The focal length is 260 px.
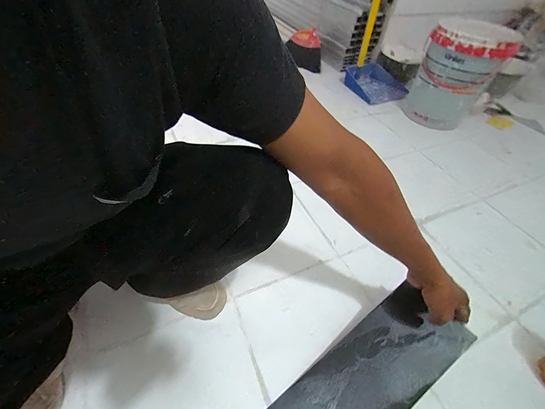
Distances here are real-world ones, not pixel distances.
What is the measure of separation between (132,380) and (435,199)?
109.5 centimetres

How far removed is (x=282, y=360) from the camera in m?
0.533

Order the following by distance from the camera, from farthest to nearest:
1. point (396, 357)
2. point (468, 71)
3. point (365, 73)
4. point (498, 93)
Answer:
point (365, 73) → point (498, 93) → point (468, 71) → point (396, 357)

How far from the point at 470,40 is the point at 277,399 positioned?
1411mm

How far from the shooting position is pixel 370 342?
518 mm

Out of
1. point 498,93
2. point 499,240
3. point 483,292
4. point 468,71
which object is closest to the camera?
point 483,292

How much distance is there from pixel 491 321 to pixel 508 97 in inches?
50.80

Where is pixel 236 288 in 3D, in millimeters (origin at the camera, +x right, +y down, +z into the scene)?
(-86, 200, 623)

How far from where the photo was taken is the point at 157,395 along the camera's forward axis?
0.474 m

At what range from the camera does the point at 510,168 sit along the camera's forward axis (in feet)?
3.381

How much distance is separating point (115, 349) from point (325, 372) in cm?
41.6

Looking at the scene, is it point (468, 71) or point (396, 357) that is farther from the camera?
point (468, 71)

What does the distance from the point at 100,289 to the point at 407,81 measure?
61.75 inches

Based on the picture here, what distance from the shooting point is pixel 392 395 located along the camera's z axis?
468 mm

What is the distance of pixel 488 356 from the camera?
55.9 cm

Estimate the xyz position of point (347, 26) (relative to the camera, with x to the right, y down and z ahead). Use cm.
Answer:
(42.9, -100.9, 149.2)

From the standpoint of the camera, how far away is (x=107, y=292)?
585mm

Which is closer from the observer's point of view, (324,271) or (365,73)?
(324,271)

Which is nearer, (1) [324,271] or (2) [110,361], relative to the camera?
(2) [110,361]

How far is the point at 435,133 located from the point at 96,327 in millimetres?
1351

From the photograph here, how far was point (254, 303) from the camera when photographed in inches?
23.87

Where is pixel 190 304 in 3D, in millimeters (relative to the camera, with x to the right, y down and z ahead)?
(-172, 208, 544)

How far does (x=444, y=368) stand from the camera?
47.5cm
